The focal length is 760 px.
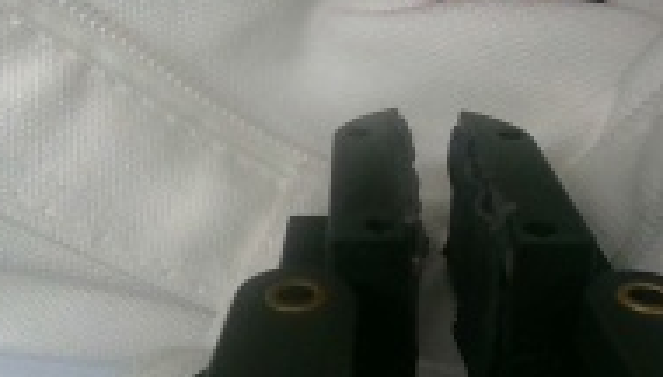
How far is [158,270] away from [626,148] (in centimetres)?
6.4

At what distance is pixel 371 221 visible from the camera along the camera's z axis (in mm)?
76

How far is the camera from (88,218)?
0.346 feet

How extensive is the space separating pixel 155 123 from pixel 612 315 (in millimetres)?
69

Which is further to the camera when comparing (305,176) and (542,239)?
(305,176)

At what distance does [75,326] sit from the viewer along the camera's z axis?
0.398 feet

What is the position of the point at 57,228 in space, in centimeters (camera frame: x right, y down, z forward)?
(-3.7, 0.5, 10.4)

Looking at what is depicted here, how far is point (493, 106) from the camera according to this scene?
4.20 inches

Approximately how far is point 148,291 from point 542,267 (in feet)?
0.208

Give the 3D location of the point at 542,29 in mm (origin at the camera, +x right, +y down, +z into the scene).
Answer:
(32, -24, 113)

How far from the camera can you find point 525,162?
0.275 feet

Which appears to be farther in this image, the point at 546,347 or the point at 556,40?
the point at 556,40

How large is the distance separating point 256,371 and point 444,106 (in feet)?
0.202

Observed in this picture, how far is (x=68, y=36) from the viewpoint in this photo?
104mm

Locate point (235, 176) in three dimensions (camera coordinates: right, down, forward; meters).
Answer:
(-0.014, -0.002, 0.113)

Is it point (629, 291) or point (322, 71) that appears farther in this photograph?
point (322, 71)

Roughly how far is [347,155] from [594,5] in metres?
0.053

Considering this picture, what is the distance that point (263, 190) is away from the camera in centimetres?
11.4

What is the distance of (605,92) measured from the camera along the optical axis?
0.361 ft

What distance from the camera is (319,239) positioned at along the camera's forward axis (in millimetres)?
84

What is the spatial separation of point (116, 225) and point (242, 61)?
30 millimetres
